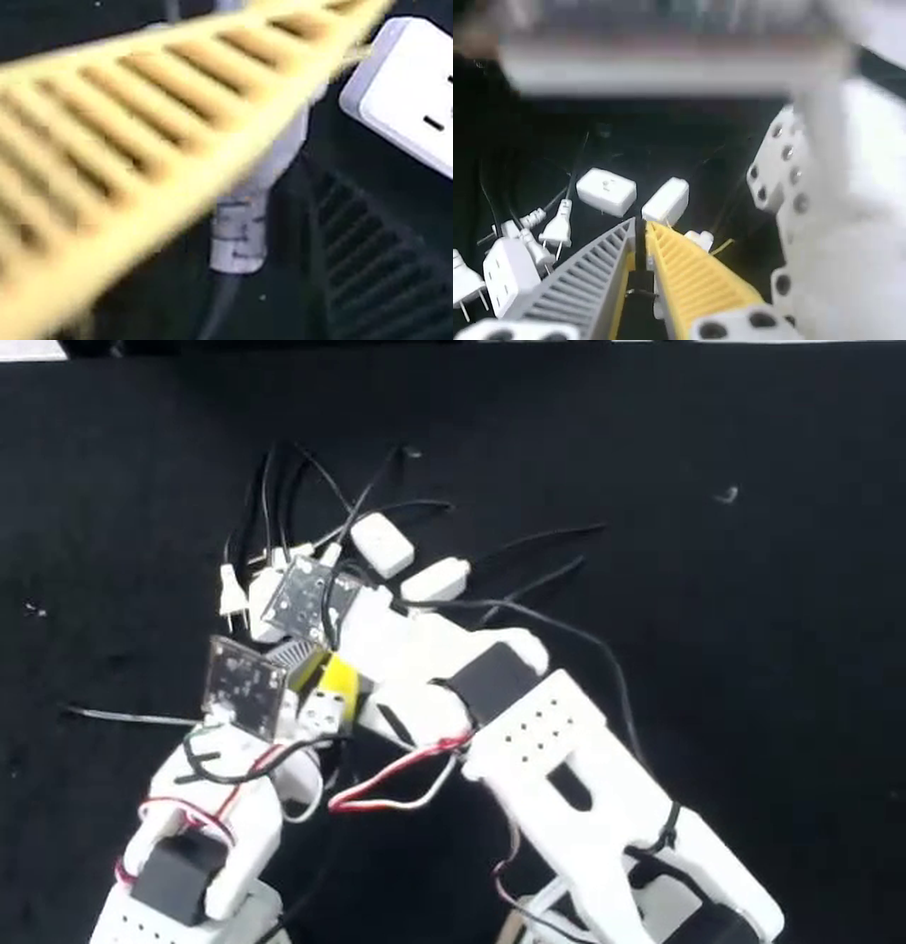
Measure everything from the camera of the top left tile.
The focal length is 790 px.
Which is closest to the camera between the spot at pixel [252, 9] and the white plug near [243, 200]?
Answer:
the spot at pixel [252, 9]
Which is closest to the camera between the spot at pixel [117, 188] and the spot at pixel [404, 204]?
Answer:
the spot at pixel [117, 188]
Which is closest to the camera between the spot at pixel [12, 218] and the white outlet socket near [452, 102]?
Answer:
the spot at pixel [12, 218]
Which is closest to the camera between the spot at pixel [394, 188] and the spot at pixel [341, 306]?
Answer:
the spot at pixel [341, 306]
